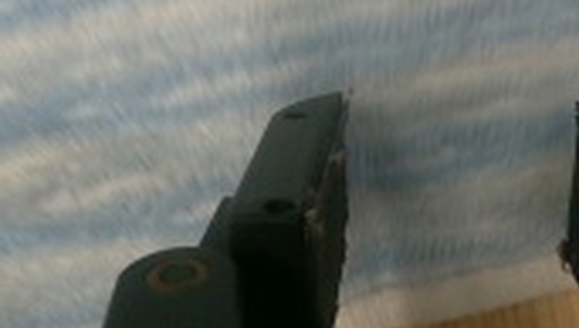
Q: what is distance of the point at (363, 92) to the camera
(in mm)
A: around 115 millimeters
Q: How far is the point at (384, 245) from me, looking through this camera? (in mm)
A: around 122 millimeters
Q: Determine whether the point at (272, 65) is located at a distance greater than 50 millimeters from the camera. Write 1 for yes and 0 for no.
A: 1
Q: Work out how far the point at (120, 221) is from the camera's viewpoint. (in mm)
A: around 125 millimeters
Q: Length of the straight line joining the point at (120, 221) and the point at (272, 65)? (in mm)
A: around 36 millimeters
Q: what's the real distance the point at (577, 49) to the point at (42, 49)
(in mm)
A: around 83 millimeters
